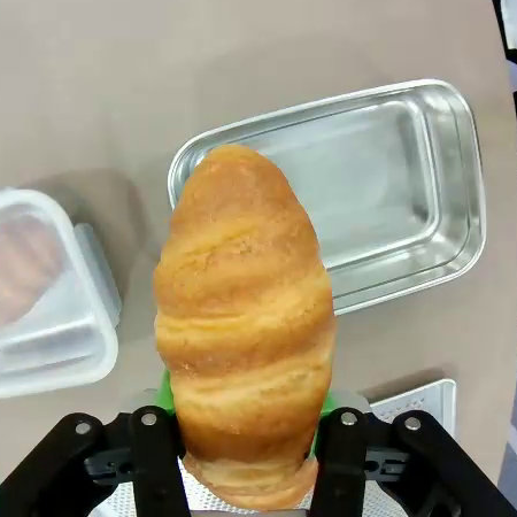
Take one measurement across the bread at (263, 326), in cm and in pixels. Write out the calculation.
True size ≈ 4.7 cm
Edge pixels: (155, 329), (334, 325)
Size in the image = sqrt((334 - 155)^2 + (329 - 325)^2) = 179 px
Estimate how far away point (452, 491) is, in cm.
7.2
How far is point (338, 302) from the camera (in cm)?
25.8
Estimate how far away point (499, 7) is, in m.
0.343
